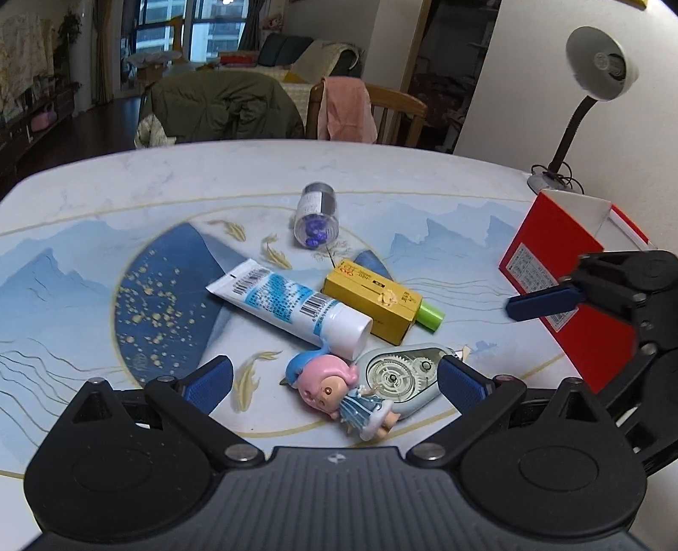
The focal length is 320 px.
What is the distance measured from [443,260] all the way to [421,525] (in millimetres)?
322

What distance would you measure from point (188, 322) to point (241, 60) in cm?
348.1

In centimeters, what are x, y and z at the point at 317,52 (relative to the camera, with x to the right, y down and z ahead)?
(-14.5, -158.7, 186.5)

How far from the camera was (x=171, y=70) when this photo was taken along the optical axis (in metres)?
2.65

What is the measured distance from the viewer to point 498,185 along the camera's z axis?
0.57 metres

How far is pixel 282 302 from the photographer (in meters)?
0.22

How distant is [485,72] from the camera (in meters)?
0.95

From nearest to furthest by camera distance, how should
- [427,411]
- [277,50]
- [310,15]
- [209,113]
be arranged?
[427,411]
[209,113]
[310,15]
[277,50]

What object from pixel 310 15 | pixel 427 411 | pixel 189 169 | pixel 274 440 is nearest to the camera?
pixel 274 440

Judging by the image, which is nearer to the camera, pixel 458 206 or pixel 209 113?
pixel 458 206

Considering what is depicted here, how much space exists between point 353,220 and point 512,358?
0.23 m

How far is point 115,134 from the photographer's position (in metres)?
2.24

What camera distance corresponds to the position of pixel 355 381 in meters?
0.18

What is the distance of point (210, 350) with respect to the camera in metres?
0.21

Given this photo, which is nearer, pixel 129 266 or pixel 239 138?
pixel 129 266

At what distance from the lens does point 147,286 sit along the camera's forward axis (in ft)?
0.78

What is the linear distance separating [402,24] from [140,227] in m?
2.14

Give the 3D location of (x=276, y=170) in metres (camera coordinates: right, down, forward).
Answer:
(-0.087, -0.147, 0.423)

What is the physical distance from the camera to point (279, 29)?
3.39m

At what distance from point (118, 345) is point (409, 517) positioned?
23.2 cm

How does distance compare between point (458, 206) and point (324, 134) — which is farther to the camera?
point (324, 134)

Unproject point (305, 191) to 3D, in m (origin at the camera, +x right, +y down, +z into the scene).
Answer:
(-0.034, -0.088, 0.326)

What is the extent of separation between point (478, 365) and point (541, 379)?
7.3cm
